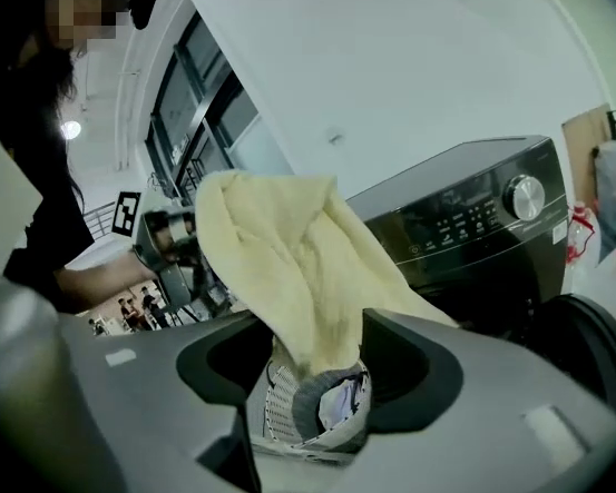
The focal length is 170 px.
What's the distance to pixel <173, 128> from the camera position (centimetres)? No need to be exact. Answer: The depth is 221 centimetres.
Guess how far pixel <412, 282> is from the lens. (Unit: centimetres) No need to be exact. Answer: Maybe 28 centimetres.
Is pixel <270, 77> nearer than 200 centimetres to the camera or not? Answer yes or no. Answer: yes
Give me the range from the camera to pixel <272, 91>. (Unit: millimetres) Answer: 869 millimetres.
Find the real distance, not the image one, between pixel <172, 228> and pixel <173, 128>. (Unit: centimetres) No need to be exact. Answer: 381 centimetres
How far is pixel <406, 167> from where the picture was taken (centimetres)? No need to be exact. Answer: Pixel <406, 167> sits about 76 centimetres away.
